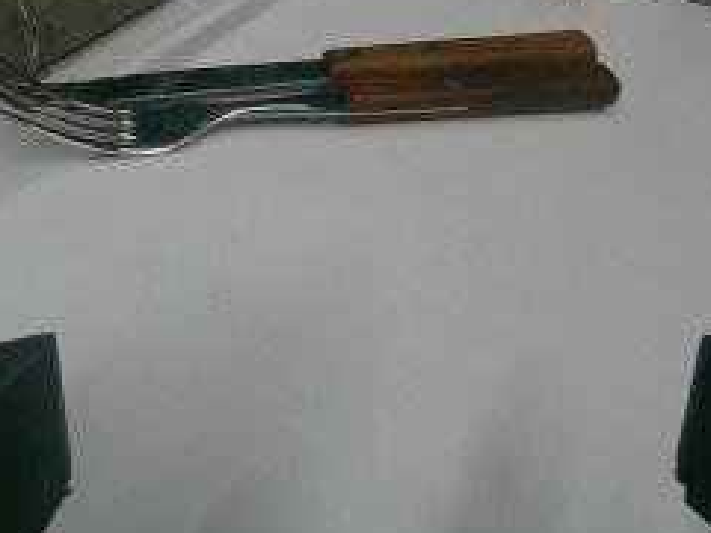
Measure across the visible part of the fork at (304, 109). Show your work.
Physical span ≈ 19.9 cm
Endpoints: (1, 115), (608, 105)
Span in the image = √((608 - 1)² + (115 - 105)²) = 607 px
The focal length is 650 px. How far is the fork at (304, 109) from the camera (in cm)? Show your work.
Distance = focal length · physical span / span in the image = 650 · 19.9 / 607 = 21.3 cm
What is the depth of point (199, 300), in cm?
16.3
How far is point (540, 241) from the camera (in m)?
0.186
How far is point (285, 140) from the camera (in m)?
0.203
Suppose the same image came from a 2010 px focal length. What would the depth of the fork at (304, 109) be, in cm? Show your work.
Distance = focal length · physical span / span in the image = 2010 · 19.9 / 607 = 65.9 cm
